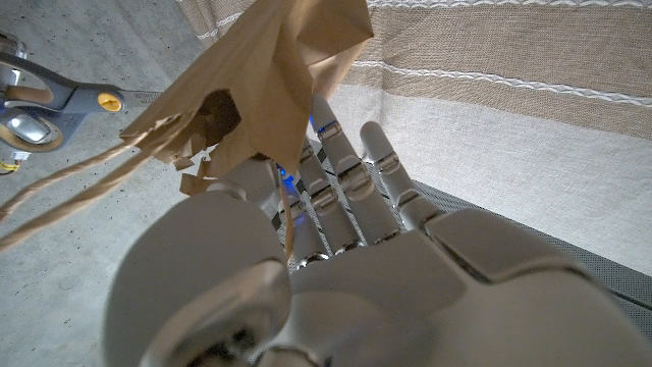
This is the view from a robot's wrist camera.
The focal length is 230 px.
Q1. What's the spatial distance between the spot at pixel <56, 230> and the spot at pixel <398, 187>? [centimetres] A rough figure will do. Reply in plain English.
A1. Straight-line distance, the spot at pixel <56, 230> to the spot at pixel <398, 187>: 98 cm.

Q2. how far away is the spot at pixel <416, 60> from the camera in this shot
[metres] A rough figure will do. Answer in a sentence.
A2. From the lens, the spot at pixel <416, 60> is about 0.44 m away.

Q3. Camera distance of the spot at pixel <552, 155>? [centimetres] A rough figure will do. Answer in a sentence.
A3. Looking through the camera, the spot at pixel <552, 155> is about 42 cm away.

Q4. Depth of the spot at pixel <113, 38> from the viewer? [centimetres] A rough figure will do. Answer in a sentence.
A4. The depth of the spot at pixel <113, 38> is 64 cm.

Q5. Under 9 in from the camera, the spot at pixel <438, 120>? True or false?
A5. false

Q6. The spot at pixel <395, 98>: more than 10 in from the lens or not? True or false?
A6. true

